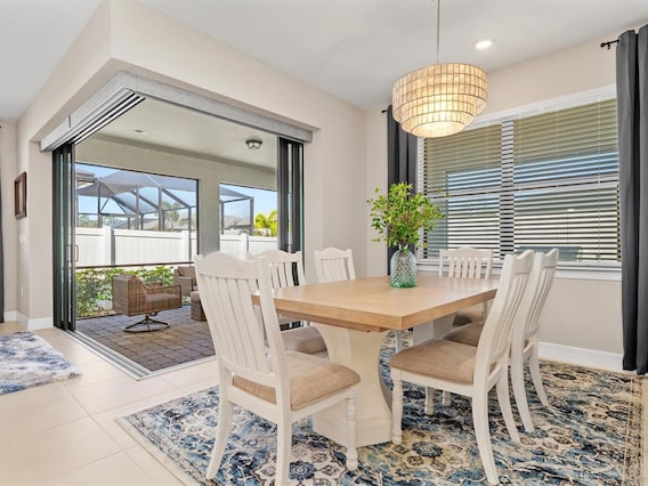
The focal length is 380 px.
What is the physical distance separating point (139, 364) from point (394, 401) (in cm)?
242

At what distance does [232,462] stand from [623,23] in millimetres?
4030

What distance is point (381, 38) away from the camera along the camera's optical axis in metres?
3.19

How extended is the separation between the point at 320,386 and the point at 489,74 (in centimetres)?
361

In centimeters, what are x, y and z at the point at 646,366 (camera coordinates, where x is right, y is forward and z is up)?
(241, 286, -93)

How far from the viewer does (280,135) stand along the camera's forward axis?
3.96 meters

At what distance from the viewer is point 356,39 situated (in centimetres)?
321

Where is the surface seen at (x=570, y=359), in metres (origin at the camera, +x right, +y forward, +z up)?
(2.14, 3.31, -1.01)

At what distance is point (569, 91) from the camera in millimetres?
3349

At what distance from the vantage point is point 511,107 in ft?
12.1

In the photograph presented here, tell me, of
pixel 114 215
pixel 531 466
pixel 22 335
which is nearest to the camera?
pixel 531 466

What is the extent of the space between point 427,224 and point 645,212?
71.0 inches

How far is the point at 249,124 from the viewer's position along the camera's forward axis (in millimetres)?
3604

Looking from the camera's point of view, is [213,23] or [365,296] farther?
[213,23]

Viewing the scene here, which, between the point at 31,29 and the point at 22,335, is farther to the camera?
the point at 22,335

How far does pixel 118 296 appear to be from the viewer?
472cm

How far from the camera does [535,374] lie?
237 centimetres

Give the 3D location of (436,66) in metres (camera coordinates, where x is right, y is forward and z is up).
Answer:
(0.68, 2.31, 1.06)

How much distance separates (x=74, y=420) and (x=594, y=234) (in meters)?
4.08

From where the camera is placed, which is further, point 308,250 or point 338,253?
point 308,250

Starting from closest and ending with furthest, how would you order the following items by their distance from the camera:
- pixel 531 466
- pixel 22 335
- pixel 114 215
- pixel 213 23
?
pixel 531 466 → pixel 213 23 → pixel 22 335 → pixel 114 215

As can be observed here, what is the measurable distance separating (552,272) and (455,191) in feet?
6.64

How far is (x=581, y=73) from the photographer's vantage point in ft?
10.8
